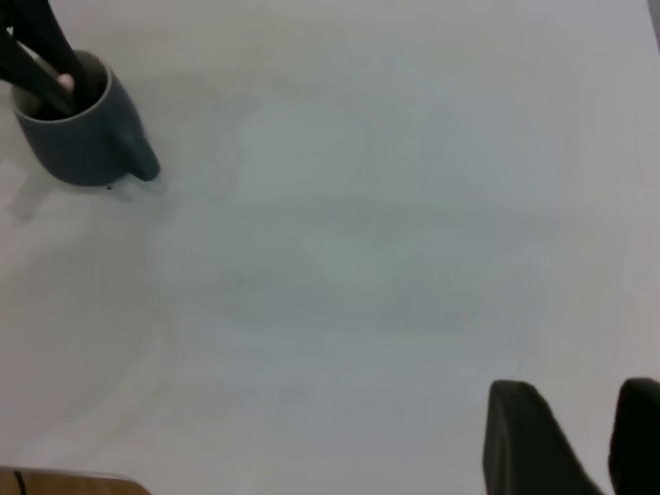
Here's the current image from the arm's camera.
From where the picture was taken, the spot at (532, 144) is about 0.591 m away.
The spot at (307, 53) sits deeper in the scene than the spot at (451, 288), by 0.125 m.
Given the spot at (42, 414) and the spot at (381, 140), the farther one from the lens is the spot at (381, 140).
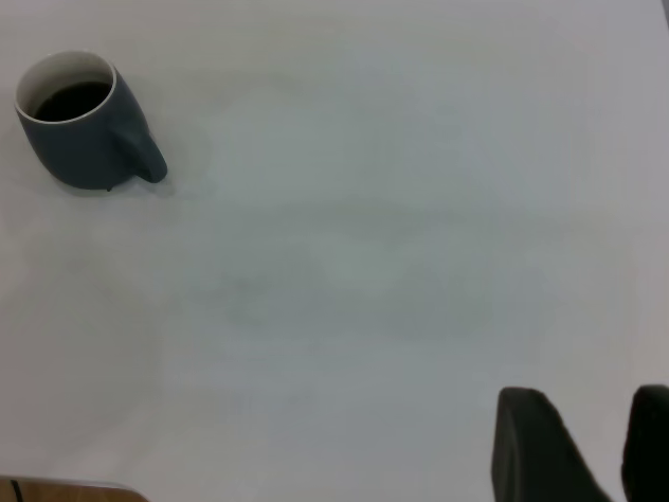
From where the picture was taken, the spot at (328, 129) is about 0.601 m away.
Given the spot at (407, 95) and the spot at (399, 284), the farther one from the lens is the spot at (407, 95).
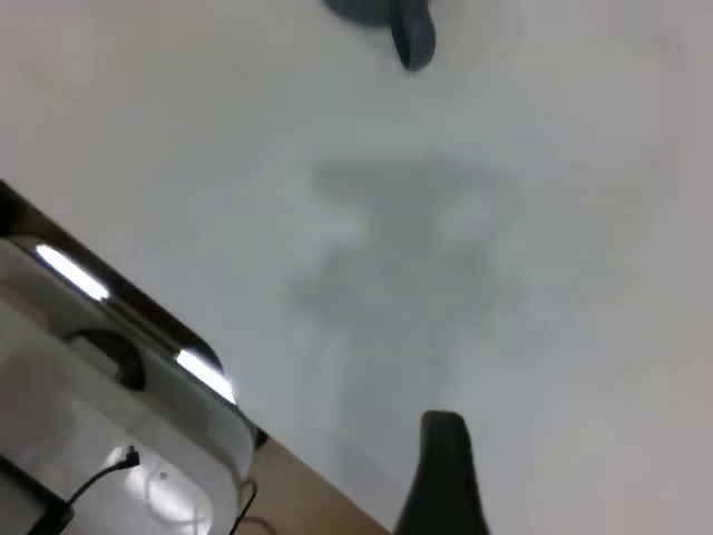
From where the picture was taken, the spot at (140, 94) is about 0.476 m away.
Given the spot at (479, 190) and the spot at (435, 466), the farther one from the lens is the spot at (479, 190).
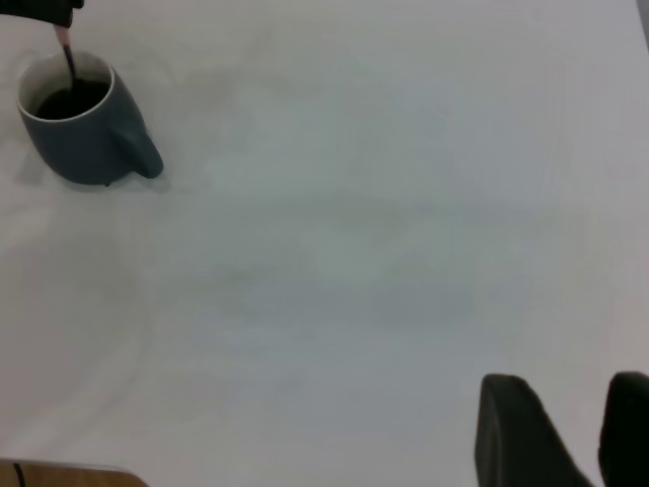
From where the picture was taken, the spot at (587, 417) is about 0.469 m away.
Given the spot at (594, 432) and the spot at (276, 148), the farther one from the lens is the spot at (276, 148).
